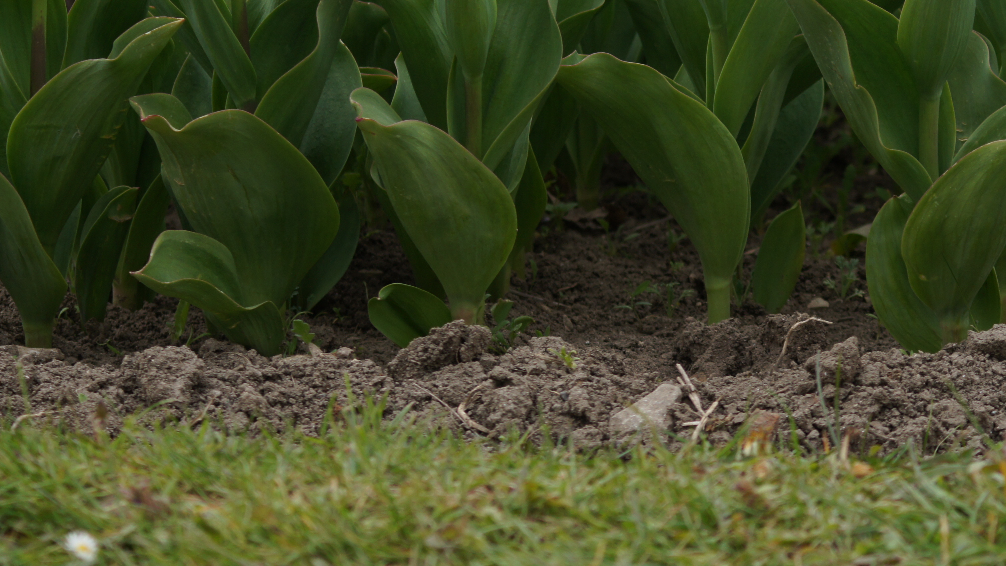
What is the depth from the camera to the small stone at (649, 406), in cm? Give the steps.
Edges: (610, 436), (681, 392)
Real span parallel to the image plane ≈ 4.9 cm
Span in the image = √((681 − 610)² + (436 − 392)²) = 84 px
Focal length ≈ 6320 px
Depth = focal length × real span ÷ span in the image = 6320 × 4.9 ÷ 84 = 368.7 cm
